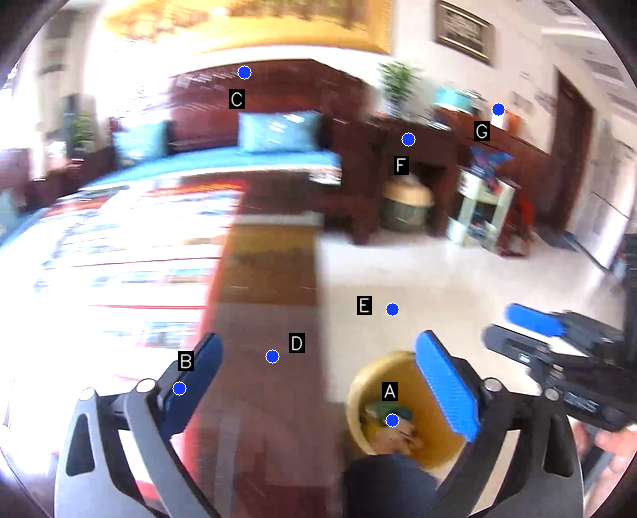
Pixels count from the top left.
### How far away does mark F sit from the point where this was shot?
About 117.3 centimeters.

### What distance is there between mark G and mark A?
About 211.9 centimeters.

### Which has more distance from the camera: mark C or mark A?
Mark C.

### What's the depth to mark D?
About 22.2 centimeters.

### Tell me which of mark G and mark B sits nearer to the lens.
Mark B.

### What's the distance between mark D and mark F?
About 134.9 centimeters.

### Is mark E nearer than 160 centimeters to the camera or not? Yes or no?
Yes.

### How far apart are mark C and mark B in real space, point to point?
About 186.3 centimeters.

